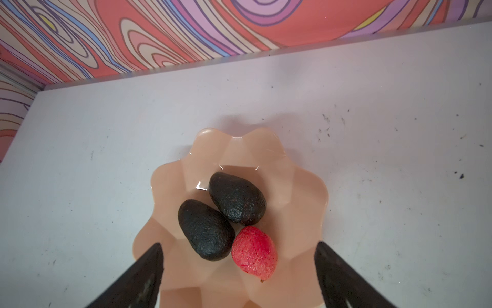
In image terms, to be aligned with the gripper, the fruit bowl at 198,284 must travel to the right.
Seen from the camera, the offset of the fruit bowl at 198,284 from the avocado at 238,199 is 2 inches to the left, 4 inches down and 0 inches forward.
